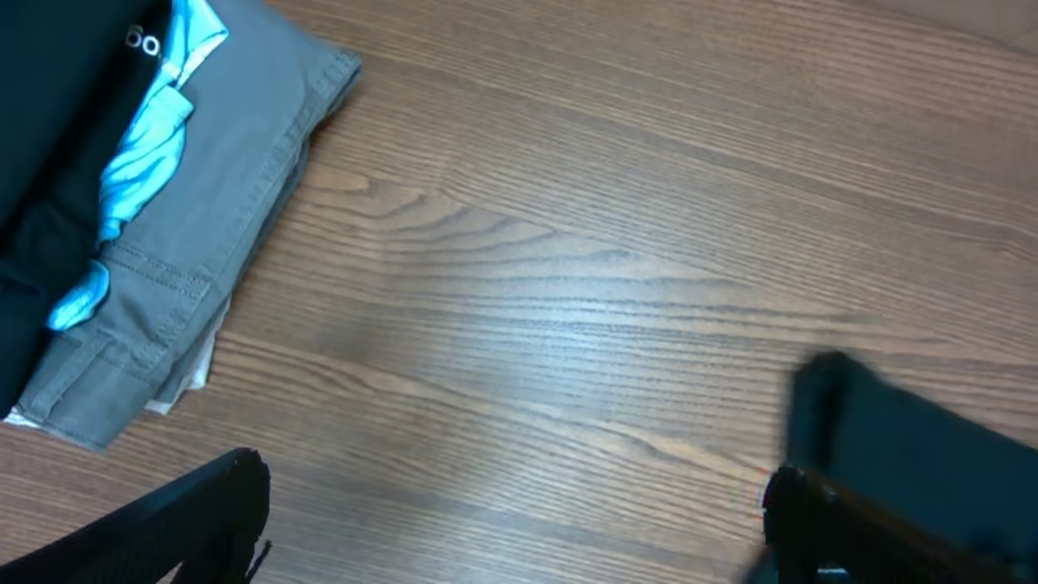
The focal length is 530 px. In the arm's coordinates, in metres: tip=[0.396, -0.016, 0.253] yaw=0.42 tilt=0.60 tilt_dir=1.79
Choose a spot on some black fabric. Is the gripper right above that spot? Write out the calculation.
Black fabric: at (938, 469)
Where the gripper would land: (464, 393)
Gap right in the picture ≈ 0.341 m
Gap up in the picture ≈ -0.051 m
Picture right, in the arm's axes = (cos(yaw), sin(yaw)) = (cos(0.42), sin(0.42)) = (0.913, 0.408)
Picture up, in the arm's axes = (-sin(yaw), cos(yaw)) = (-0.408, 0.913)
Move = gap right × picture right + gap up × picture up = 0.341 × (0.913, 0.408) + (-0.051) × (-0.408, 0.913) = (0.332, 0.093) m
New position = tip + move = (0.396, -0.016) + (0.332, 0.093) = (0.728, 0.077) m
Length of the move = √(0.332² + 0.093²) = 0.345 m
Lined up (within 0.02 m)? 0.345 ≥ 0.02, so no
